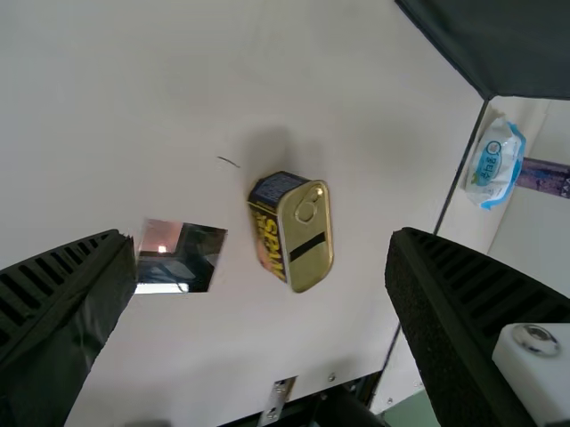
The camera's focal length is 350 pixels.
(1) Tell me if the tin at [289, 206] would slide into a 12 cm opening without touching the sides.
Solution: Yes.
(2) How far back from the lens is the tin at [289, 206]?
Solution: 269 mm.
